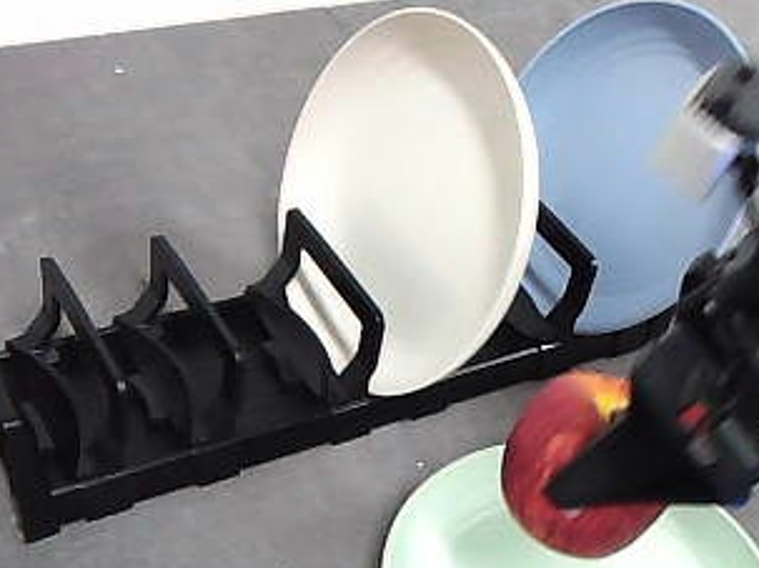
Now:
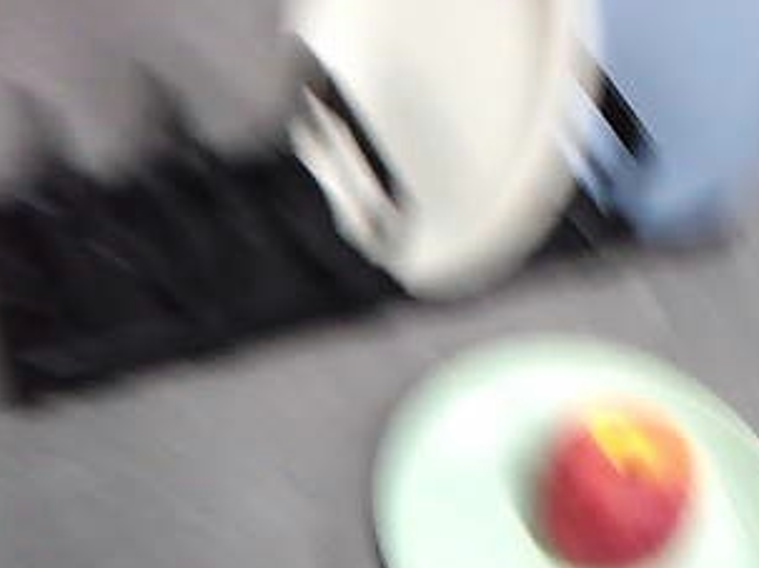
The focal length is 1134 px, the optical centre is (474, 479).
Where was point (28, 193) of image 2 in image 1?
[41, 346]
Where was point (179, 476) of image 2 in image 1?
out of view
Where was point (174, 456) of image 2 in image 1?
[180, 566]
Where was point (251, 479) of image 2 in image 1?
out of view
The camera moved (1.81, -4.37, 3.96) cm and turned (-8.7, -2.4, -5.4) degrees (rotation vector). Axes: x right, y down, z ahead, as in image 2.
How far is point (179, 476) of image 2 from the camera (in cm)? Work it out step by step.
Same point in image 1: out of view, so can't triangulate
Estimated depth ≈ 51.4 cm
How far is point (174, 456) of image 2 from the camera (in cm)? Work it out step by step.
Same point in image 1: (180, 566)
Lens distortion: small
Without the rotation = (180, 566) rotated by (8.7, 2.4, 5.4) degrees = (231, 368)
Disparity in y = 368 − 456 = -88 px
Pixels from centre = 368 − 479 = -111 px
Depth = (focal length × move down − pixels from centre × move ahead) ÷ disparity = (1134 × (-4.37) − (-111) × 3.96) ÷ (-88) = (-4955.58 − (-439.56)) ÷ (-88) = -4516.02 ÷ (-88) = 51.3 cm
